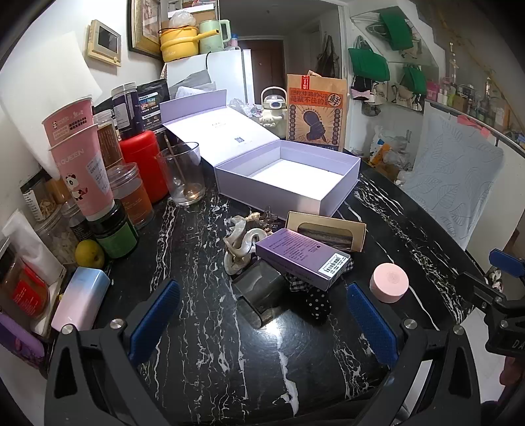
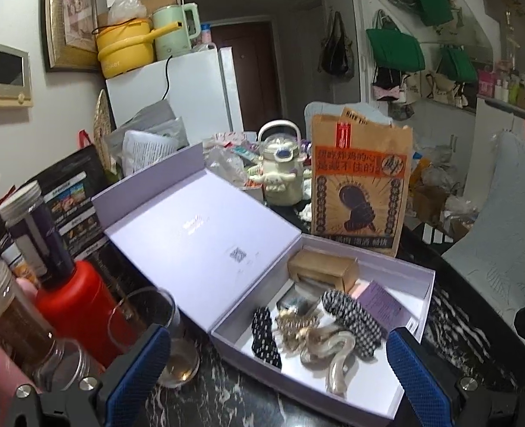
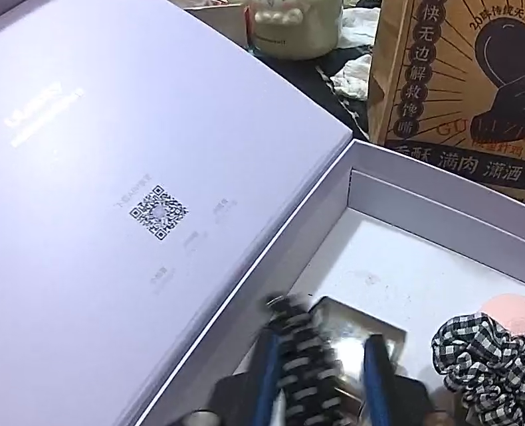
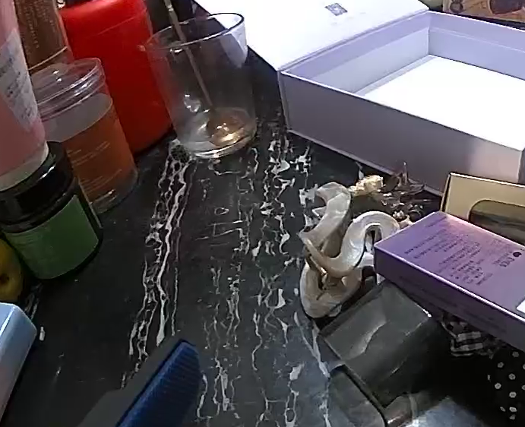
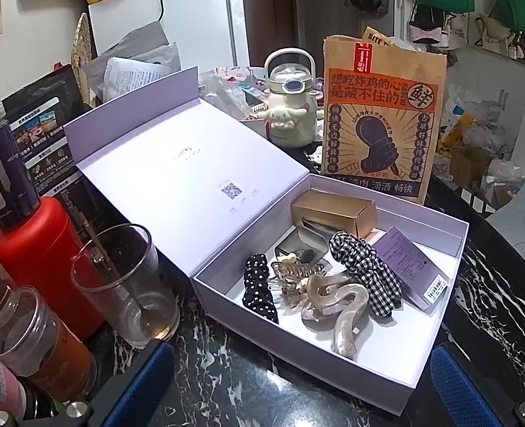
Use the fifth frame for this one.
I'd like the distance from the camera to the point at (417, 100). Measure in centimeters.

33.4

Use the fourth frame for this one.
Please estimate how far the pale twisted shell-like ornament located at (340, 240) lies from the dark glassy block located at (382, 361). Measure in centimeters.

8.4

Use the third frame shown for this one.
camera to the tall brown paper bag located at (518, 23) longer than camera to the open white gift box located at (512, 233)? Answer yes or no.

No

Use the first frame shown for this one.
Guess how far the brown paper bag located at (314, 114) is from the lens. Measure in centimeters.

45.9

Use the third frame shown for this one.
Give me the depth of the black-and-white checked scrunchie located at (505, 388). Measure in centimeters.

12.5

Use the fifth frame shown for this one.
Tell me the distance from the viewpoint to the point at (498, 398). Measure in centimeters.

5.7

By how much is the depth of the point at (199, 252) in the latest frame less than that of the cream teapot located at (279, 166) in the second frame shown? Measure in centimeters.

25.4

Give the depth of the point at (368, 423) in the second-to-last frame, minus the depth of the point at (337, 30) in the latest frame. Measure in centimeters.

-237.5

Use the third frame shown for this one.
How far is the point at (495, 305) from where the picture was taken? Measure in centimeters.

18.1

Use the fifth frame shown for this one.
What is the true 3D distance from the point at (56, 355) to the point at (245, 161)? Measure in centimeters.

31.4

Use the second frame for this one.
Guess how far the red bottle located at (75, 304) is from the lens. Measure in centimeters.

22.9

